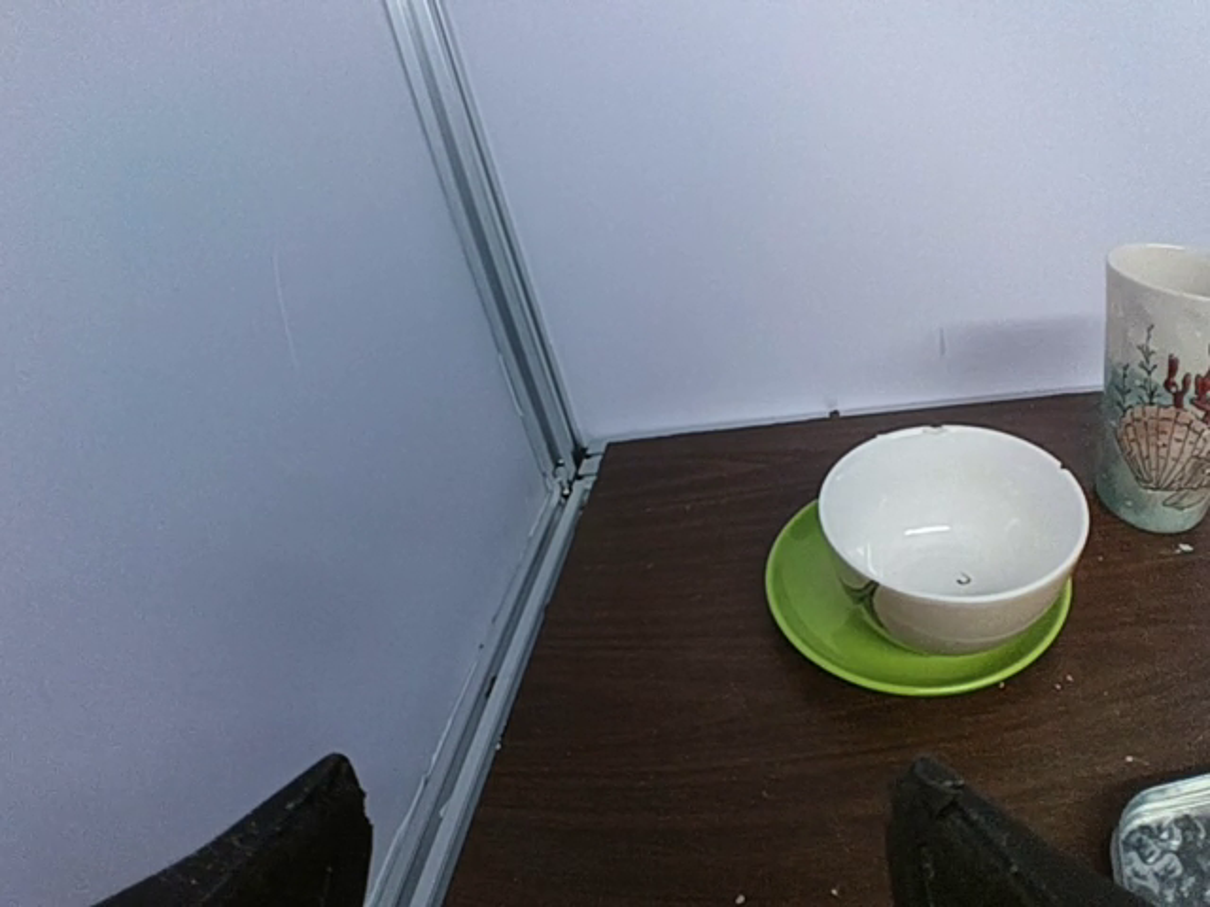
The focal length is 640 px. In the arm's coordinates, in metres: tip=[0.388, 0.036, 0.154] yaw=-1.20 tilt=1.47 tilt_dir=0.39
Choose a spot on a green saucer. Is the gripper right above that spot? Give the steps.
Green saucer: pixel (813, 609)
Spot straight below the gripper: below the picture
Offset right in the picture ≈ 0.061 m
Offset up in the picture ≈ 0.160 m
Picture right, in the arm's axes = (cos(yaw), sin(yaw)) = (cos(-1.20), sin(-1.20)) = (0.362, -0.932)
Picture up, in the arm's axes = (-sin(yaw), cos(yaw)) = (0.932, 0.362)
Move = offset right * picture right + offset up * picture up = 0.061 * (0.362, -0.932) + 0.160 * (0.932, 0.362) = (0.171, 0.001) m
Target = tip + move = (0.388, 0.036) + (0.171, 0.001) = (0.559, 0.037) m
Length of the move = sqrt(0.171^2 + 0.001^2) = 0.171 m
Lined up (within 0.02 m)? 0.171 >= 0.02, so no
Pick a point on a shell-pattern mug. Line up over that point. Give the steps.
Shell-pattern mug: pixel (1154, 463)
Spot straight below the gripper: below the picture
Offset right in the picture ≈ 0.256 m
Offset up in the picture ≈ 0.163 m
Picture right, in the arm's axes = (cos(yaw), sin(yaw)) = (cos(-1.20), sin(-1.20)) = (0.362, -0.932)
Picture up, in the arm's axes = (-sin(yaw), cos(yaw)) = (0.932, 0.362)
Move = offset right * picture right + offset up * picture up = 0.256 * (0.362, -0.932) + 0.163 * (0.932, 0.362) = (0.245, -0.180) m
Target = tip + move = (0.388, 0.036) + (0.245, -0.180) = (0.633, -0.144) m
Length of the move = sqrt(0.245^2 + (-0.180)^2) = 0.304 m
Lined up already (within 0.02 m)? 0.304 >= 0.02, so no
